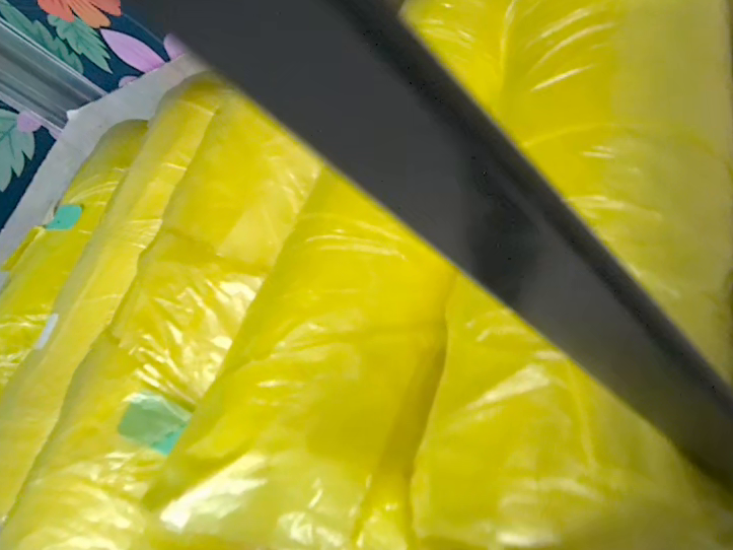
which is nearer, point <68, 273> or point <667, 73>
point <667, 73>
Next: point <472, 481> or point <375, 392>, which is closer to the camera?
point <472, 481>
Out of point <130, 345> and point <702, 227>, which is closer in?
point <702, 227>
How far does point <609, 178> lie from the point of view of this shot?
11.7 centimeters
What is the distance between point <375, 392> and point <472, 481>, measured point to point?
4.2 centimeters
Calculate the distance from point <667, 73> to point <130, 345>.
13.6 centimeters
